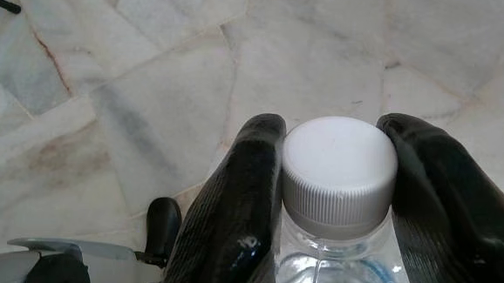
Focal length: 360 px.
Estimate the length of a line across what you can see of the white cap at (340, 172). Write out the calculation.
Real size ≈ 3.0 cm
Opposite edges: (340, 117), (340, 239)
Size in pixels = 239 - 117 = 122 px
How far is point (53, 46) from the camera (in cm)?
86.7
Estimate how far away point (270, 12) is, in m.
0.82
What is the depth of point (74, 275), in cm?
34.7
